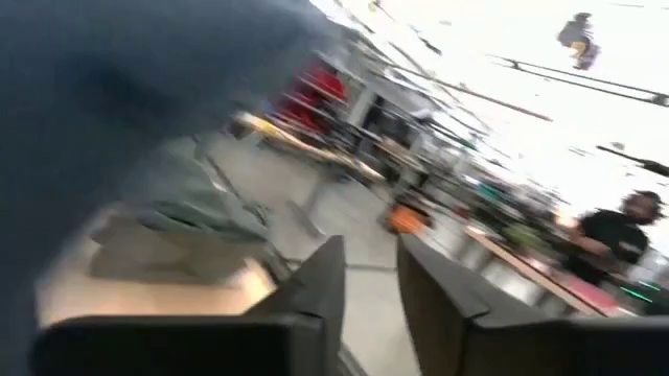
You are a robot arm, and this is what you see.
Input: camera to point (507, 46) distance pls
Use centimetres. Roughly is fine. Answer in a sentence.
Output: The camera is separated from point (507, 46) by 402 centimetres.
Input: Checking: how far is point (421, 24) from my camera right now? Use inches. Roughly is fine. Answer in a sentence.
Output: The camera sees point (421, 24) at a depth of 183 inches.
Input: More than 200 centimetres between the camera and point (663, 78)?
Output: yes
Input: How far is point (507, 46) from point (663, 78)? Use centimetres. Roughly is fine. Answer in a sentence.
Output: The 3D distance between point (507, 46) and point (663, 78) comes to 152 centimetres.
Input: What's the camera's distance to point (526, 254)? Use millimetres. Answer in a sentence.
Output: Seen from the camera, point (526, 254) lies at a depth of 2466 millimetres.
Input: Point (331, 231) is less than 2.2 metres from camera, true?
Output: no
